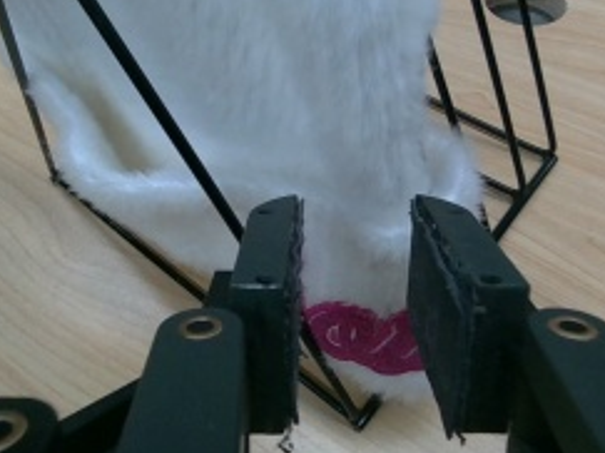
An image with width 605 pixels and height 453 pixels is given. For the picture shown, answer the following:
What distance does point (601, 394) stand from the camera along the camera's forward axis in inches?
2.34

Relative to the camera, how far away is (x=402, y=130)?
0.470 ft

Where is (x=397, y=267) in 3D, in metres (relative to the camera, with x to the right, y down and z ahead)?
(0.027, 0.012, 0.155)

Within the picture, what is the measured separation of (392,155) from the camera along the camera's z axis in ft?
0.48

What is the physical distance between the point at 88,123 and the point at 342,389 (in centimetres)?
12.8

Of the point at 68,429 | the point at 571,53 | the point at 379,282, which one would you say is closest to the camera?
the point at 68,429

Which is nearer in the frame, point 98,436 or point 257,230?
point 98,436

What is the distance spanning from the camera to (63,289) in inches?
9.30

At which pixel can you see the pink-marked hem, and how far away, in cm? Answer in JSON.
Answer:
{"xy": [364, 339], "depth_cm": 16.5}

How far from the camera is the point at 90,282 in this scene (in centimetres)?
23.8

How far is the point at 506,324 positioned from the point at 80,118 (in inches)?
6.46

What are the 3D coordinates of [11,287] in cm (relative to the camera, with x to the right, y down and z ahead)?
(-12.8, 2.7, 23.9)

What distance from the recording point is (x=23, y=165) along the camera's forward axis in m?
0.28

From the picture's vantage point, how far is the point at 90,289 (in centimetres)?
23.5

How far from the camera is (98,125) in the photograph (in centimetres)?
18.9

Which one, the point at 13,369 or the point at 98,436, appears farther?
the point at 13,369

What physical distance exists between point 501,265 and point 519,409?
0.02 meters
